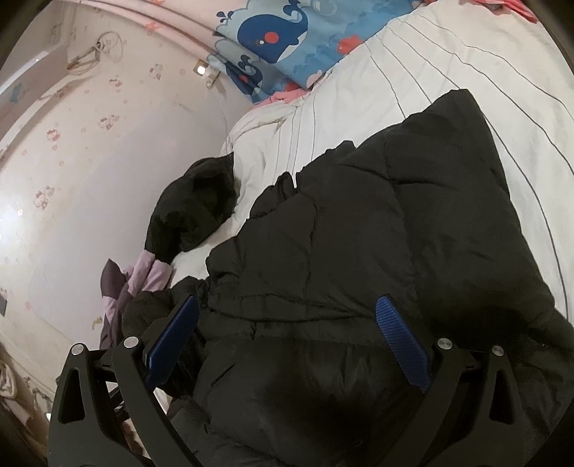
What distance is the purple garment at pixel [143, 276] from the camera at? (in mm) -> 536
What distance is the point at [253, 102] from the camera at? (in mm) -> 935
What distance is the point at [281, 195] from the camera at? (in mm) -> 411
What distance is the black puffer jacket at pixel [358, 234] from the camera at? (in mm) -> 164
What distance is the point at [303, 208] from the camera at? (in mm) -> 256
